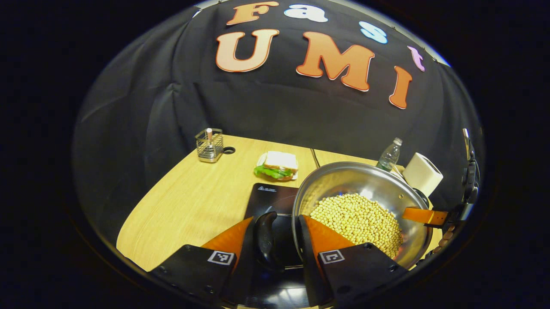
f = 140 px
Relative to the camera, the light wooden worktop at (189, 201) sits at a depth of 29.5cm.
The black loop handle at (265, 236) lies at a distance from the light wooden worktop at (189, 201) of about 30.3cm.
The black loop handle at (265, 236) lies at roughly 9.6cm from the camera.
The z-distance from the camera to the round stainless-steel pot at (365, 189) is 23.3cm.
